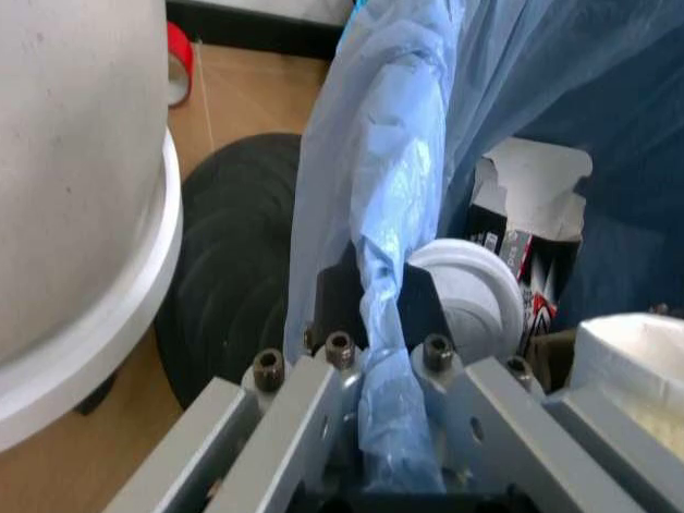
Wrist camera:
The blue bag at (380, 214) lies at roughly 11.4 centimeters from the camera.
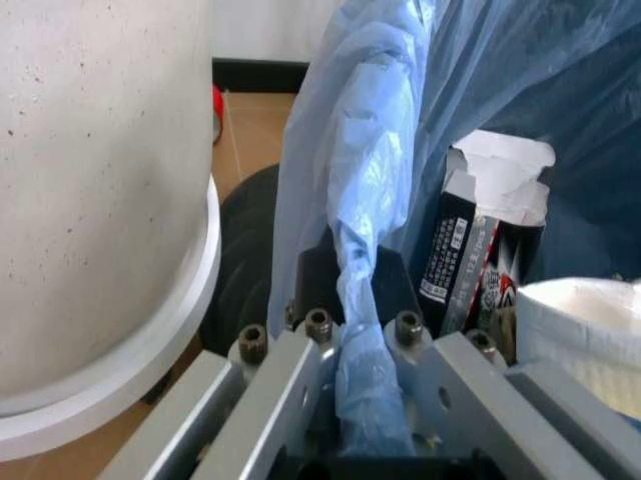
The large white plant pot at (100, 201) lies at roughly 20.0 centimeters from the camera.
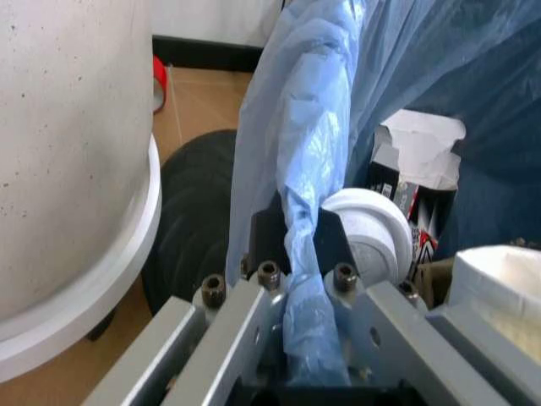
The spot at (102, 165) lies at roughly 23.6 centimeters from the camera.
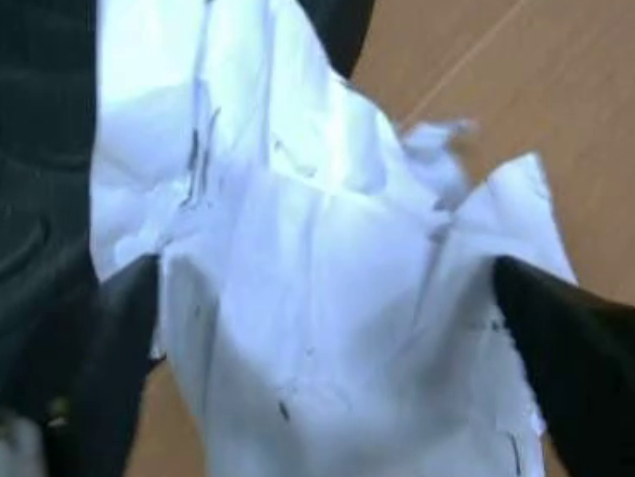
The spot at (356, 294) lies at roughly 14.4 centimeters from the camera.
